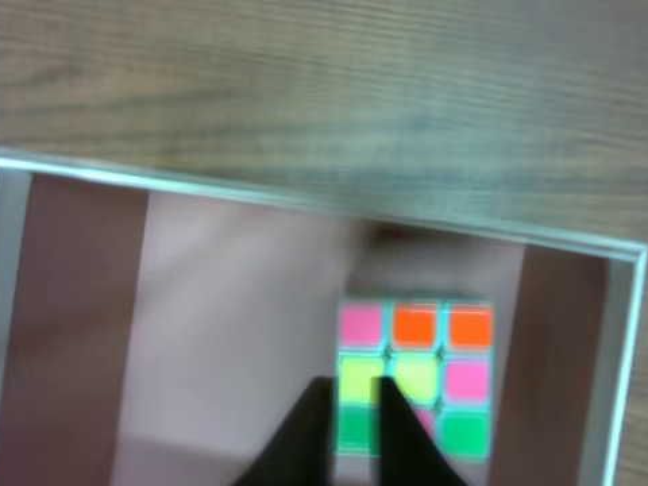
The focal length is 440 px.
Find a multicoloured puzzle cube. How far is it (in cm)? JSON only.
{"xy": [420, 342], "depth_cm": 15.4}
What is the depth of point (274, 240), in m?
0.216
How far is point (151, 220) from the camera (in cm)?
22.0
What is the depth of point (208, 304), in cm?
21.8
